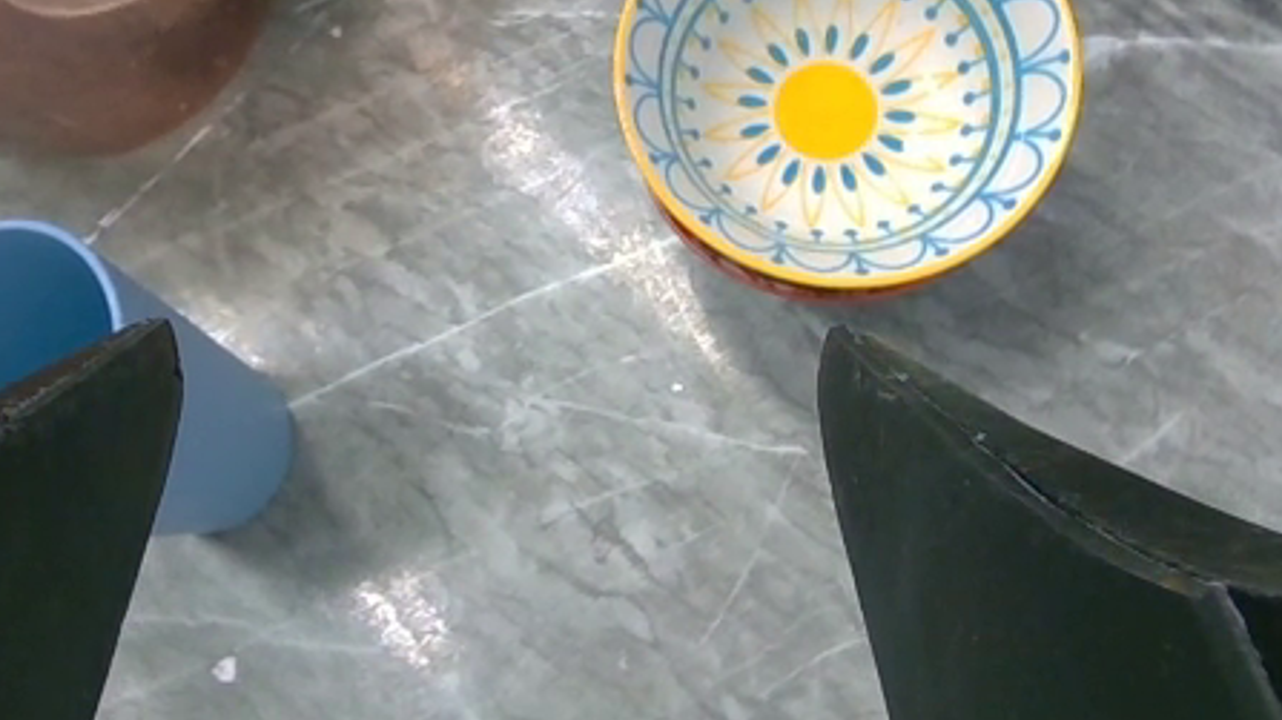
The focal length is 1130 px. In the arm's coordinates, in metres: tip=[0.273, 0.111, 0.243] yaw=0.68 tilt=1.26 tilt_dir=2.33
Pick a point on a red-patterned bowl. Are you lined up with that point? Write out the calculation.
Red-patterned bowl: pixel (850, 110)
Where the gripper would land if it went straight down: (704, 534)
Error right in the image ≈ 0.057 m
Error up in the image ≈ 0.120 m
Image right, in the arm's axes = (cos(yaw), sin(yaw)) = (cos(0.68), sin(0.68)) = (0.778, 0.629)
Image up, in the arm's axes = (-sin(yaw), cos(yaw)) = (-0.629, 0.778)
Move = error right × image right + error up × image up = 0.057 × (0.778, 0.629) + 0.120 × (-0.629, 0.778) = (-0.031, 0.129) m
Goal = tip + move = (0.273, 0.111) + (-0.031, 0.129) = (0.242, 0.240) m
Distance to move = √((-0.031)² + 0.129²) = 0.133 m
Lined up (within 0.02 m)? 0.133 ≥ 0.02, so no
